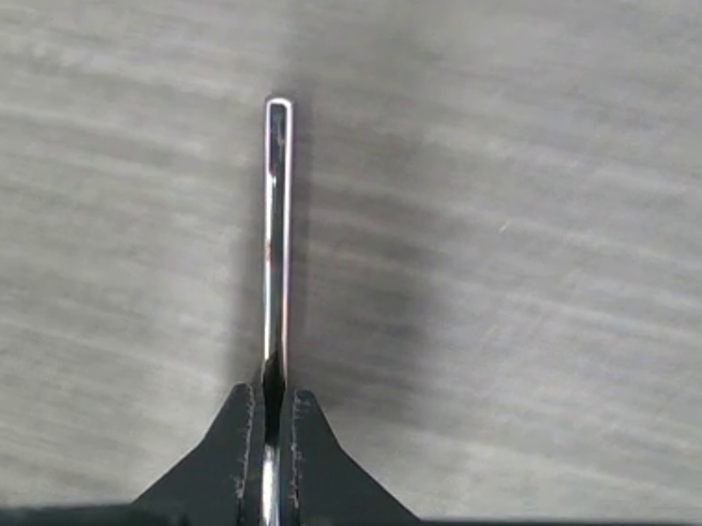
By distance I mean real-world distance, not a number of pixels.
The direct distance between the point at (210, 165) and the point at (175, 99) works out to 0.014m.
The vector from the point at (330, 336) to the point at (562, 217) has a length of 0.049m.
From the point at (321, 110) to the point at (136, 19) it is 0.038m.
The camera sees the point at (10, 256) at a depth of 0.146m.
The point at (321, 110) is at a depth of 0.136m.
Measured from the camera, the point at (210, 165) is 0.139m away.
